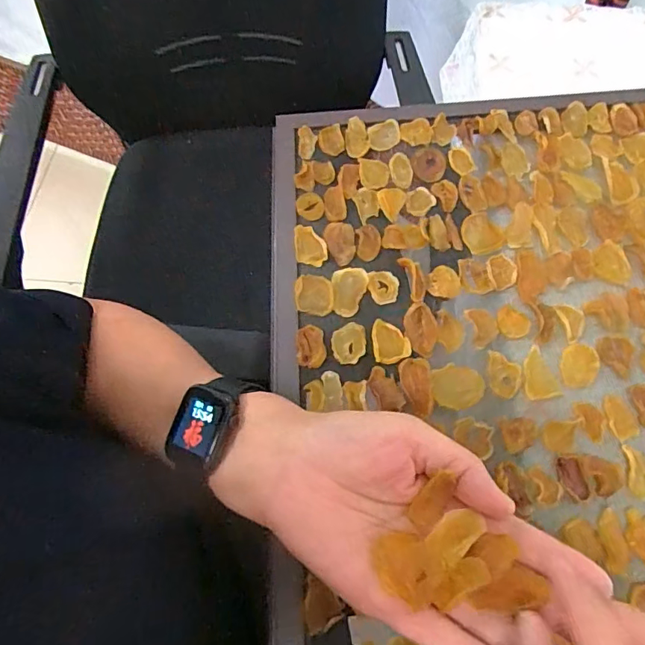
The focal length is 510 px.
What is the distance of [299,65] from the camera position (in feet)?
2.843

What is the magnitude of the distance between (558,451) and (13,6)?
119.2 centimetres

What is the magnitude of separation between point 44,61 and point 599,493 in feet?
2.612

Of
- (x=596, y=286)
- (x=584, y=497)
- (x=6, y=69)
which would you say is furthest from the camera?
(x=6, y=69)

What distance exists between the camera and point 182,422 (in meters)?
0.277

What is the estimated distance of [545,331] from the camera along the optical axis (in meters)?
0.364

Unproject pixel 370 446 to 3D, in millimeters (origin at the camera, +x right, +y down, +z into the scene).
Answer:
(23, 59, 247)

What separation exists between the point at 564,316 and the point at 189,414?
10.52 inches

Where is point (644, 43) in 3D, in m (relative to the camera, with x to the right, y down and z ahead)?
(0.329, -0.285, 0.506)

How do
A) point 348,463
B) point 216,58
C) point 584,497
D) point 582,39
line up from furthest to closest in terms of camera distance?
1. point 216,58
2. point 582,39
3. point 584,497
4. point 348,463

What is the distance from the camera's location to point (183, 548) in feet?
1.124

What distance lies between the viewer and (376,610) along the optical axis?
0.238 metres

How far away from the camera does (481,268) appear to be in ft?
1.264

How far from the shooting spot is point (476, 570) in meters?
0.233

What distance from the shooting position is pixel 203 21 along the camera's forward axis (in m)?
0.763

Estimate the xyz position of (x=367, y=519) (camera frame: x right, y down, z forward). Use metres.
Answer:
(0.022, 0.096, 0.252)

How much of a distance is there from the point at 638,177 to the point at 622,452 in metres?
0.226

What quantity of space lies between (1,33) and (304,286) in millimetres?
1114

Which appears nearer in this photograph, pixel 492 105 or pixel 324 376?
pixel 324 376

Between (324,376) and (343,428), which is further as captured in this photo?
(324,376)

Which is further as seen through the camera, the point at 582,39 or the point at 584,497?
the point at 582,39

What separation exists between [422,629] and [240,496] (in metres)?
0.103

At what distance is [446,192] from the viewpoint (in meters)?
0.413
